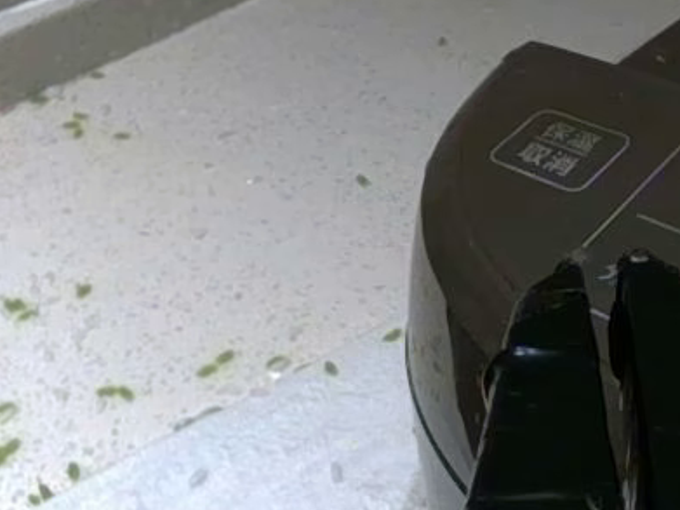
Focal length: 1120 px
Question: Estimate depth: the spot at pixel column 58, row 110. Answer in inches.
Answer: about 24.8 in

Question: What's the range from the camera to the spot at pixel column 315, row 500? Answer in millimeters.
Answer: about 391 mm

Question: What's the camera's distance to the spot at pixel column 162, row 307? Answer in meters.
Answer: about 0.493 m

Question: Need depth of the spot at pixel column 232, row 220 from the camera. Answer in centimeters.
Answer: about 53.8 cm

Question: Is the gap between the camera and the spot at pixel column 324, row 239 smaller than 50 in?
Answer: yes

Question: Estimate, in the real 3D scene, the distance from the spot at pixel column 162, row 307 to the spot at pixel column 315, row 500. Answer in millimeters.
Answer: about 136 mm

